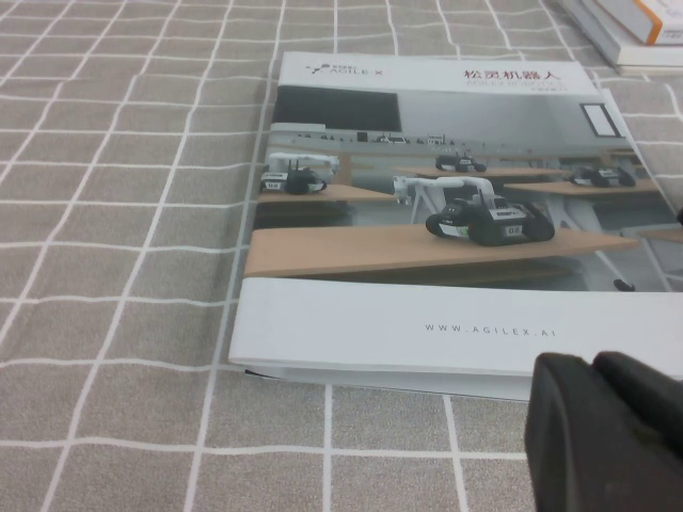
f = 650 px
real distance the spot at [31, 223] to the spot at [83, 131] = 9.2 cm
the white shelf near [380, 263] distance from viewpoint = No white shelf in this image
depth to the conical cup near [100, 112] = Not in the image
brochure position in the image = [427, 213]
